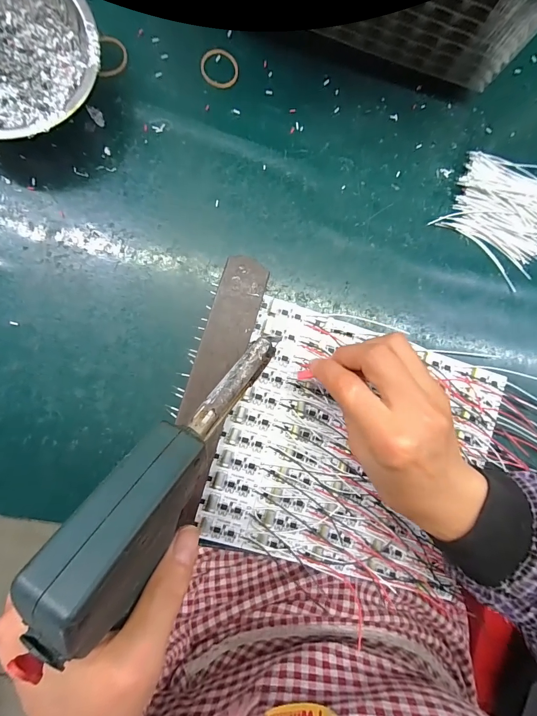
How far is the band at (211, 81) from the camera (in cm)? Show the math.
Edges: (219, 48), (219, 89)
Actual size ≈ 3.3 cm
Apparent size = 89 - 48 = 41 px
Focal length ≈ 330 px
Depth = focal length * actual size / apparent size = 330 * 3.3 / 41 = 26.6 cm
